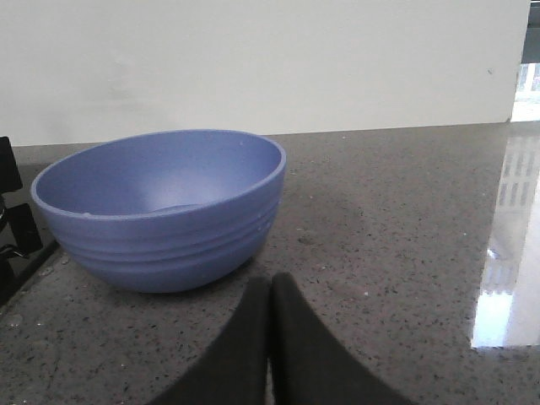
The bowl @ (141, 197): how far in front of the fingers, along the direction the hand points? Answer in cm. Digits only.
19.8
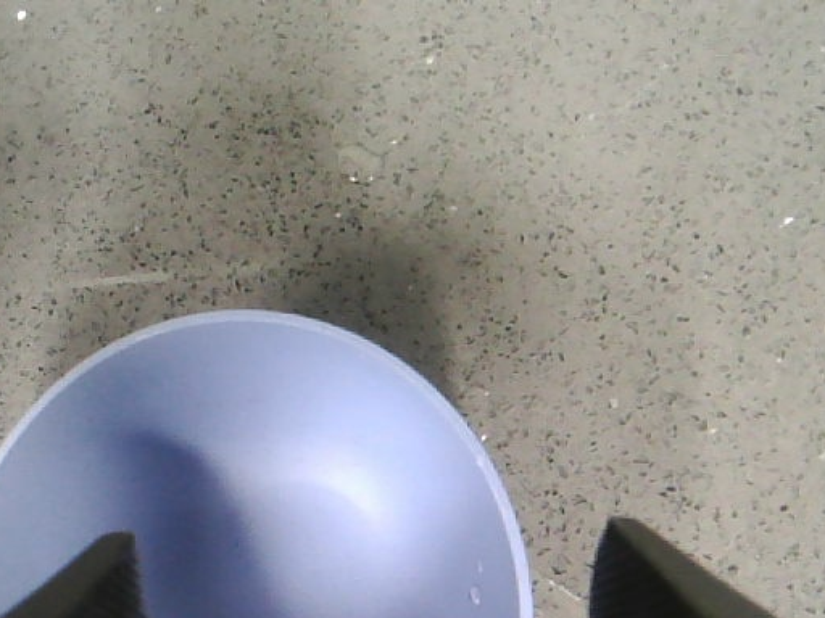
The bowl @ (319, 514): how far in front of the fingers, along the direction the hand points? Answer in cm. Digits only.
12.6
